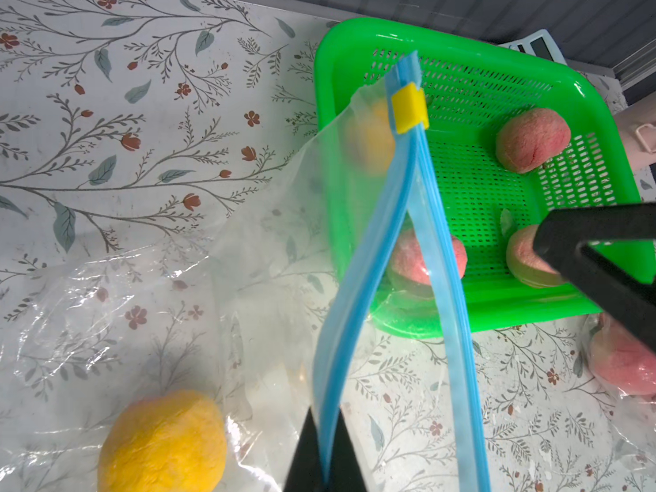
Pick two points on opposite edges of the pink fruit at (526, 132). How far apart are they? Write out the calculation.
Actual size ≈ 6.1 cm
Edge pixels: (517, 116), (544, 161)
Size in pixels = √((544 - 517)² + (161 - 116)²) = 52 px
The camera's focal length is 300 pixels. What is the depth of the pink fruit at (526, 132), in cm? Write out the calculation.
Depth = focal length · actual size / size in pixels = 300 · 6.1 / 52 = 35.2 cm
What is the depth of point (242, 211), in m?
0.289
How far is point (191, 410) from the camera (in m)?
0.196
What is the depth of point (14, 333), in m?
0.220
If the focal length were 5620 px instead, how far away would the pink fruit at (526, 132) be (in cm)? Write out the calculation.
Depth = focal length · actual size / size in pixels = 5620 · 6.1 / 52 = 659.3 cm
